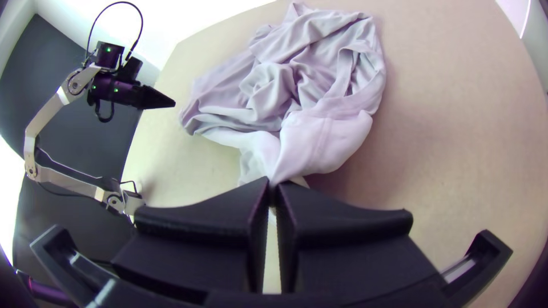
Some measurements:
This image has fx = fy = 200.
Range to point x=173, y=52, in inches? Approx. 30.8 in
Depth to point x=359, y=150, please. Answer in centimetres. Approx. 23.6 cm
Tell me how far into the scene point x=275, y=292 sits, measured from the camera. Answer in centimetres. Approx. 20.5 cm
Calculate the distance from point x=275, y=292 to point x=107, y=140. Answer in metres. Approx. 1.705 m
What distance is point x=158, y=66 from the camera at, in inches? Approx. 42.9 in
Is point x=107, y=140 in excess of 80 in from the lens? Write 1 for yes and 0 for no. 0
